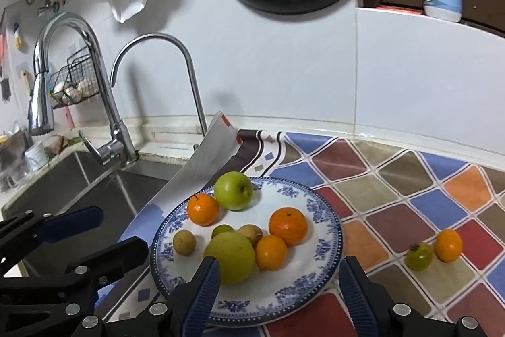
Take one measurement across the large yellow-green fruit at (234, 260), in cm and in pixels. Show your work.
True size ≈ 4.6 cm
Edges: (218, 234), (245, 278)
Size in pixels = sqrt((245 - 218)^2 + (278 - 234)^2) = 52 px
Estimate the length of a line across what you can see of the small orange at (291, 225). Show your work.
True size ≈ 4.1 cm
Edges: (272, 213), (305, 235)
Size in pixels = sqrt((305 - 272)^2 + (235 - 213)^2) = 40 px
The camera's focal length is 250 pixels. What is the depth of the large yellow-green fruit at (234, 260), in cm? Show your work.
Depth = focal length * true size / size in pixels = 250 * 4.6 / 52 = 22.1 cm
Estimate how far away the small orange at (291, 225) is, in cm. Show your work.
Depth = focal length * true size / size in pixels = 250 * 4.1 / 40 = 25.6 cm
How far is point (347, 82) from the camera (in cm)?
33.7
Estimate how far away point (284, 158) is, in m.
0.418
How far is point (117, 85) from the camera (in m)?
0.518
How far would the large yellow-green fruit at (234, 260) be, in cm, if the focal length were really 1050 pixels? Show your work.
Depth = focal length * true size / size in pixels = 1050 * 4.6 / 52 = 92.9 cm
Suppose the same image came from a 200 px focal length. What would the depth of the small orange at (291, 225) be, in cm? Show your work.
Depth = focal length * true size / size in pixels = 200 * 4.1 / 40 = 20.5 cm
